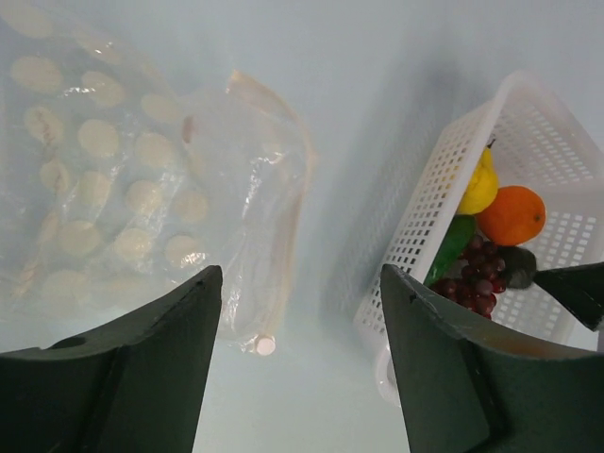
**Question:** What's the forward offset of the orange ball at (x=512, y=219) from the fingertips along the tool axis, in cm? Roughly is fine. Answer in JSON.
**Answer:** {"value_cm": 19}

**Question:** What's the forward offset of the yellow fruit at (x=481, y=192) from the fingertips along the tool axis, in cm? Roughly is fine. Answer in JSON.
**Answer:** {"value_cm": 20}

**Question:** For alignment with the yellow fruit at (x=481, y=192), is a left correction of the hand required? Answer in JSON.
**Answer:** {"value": false}

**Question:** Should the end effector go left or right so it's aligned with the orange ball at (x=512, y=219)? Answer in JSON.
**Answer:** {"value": "right"}

